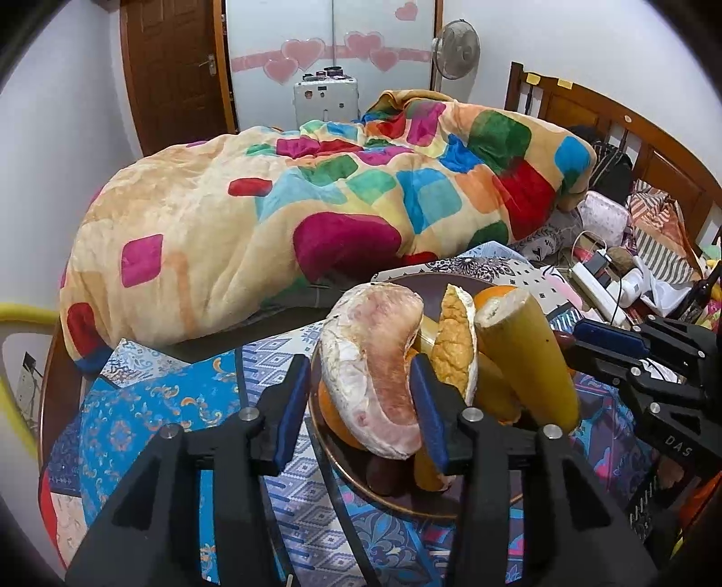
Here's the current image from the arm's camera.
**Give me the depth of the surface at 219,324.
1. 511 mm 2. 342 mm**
2. 342 mm

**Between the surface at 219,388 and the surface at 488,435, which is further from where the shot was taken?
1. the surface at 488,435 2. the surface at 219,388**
2. the surface at 219,388

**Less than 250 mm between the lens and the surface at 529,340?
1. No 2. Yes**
2. Yes

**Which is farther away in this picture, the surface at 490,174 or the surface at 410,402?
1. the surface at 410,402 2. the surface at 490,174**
2. the surface at 490,174

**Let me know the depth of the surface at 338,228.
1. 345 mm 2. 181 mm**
1. 345 mm

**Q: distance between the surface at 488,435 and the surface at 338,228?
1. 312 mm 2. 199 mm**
1. 312 mm

